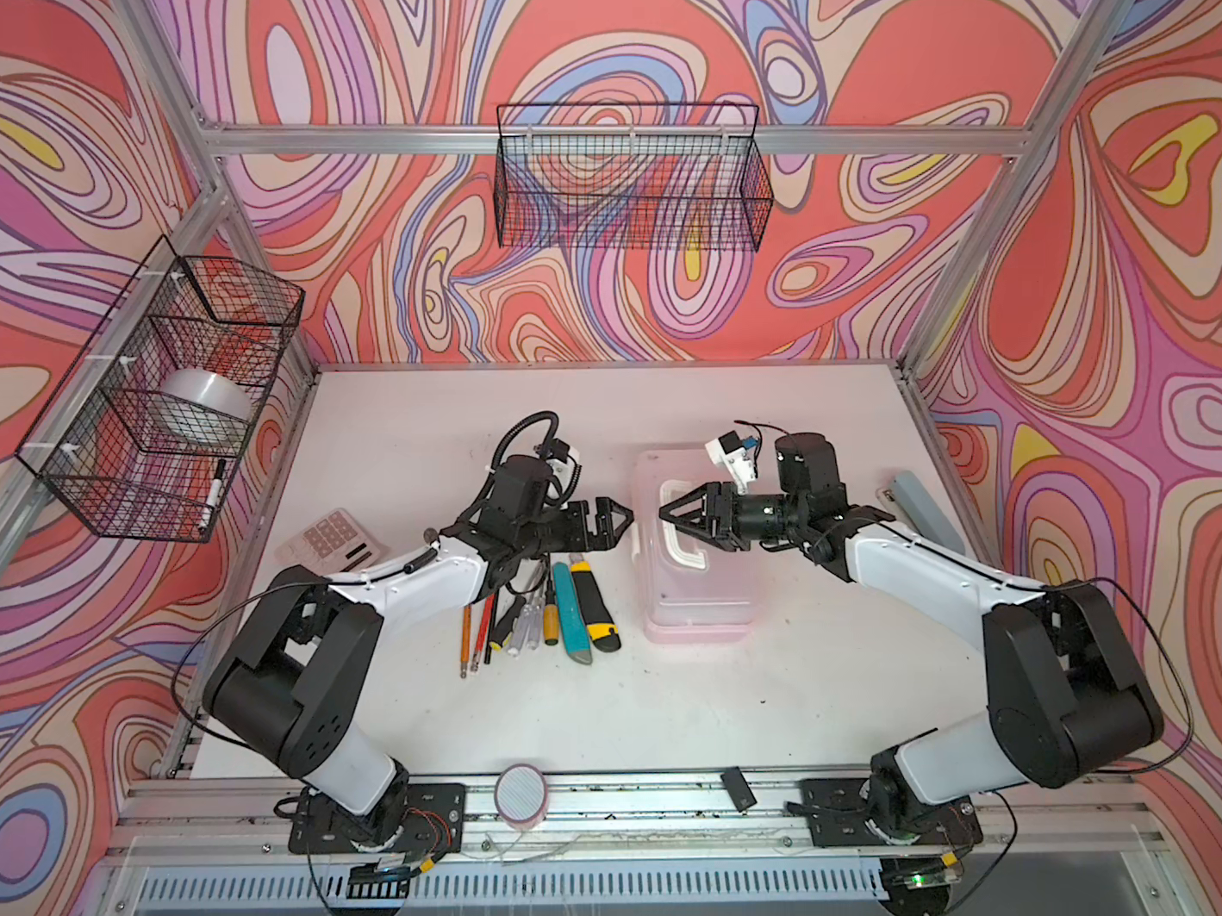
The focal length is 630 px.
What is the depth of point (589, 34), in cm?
85.4
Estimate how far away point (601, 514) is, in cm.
80.1
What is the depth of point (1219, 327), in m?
0.664
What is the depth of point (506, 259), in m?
1.113
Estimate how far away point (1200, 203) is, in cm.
67.8
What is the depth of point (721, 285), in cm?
116.0
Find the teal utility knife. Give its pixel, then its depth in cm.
(575, 634), 88.9 cm
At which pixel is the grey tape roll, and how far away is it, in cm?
(201, 388), 75.5 cm
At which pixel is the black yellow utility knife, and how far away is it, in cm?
(600, 627), 88.9 cm
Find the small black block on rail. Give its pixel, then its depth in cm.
(742, 796), 76.1 cm
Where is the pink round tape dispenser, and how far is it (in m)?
(522, 796), 0.715 m
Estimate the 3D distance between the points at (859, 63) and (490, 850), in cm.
111.7
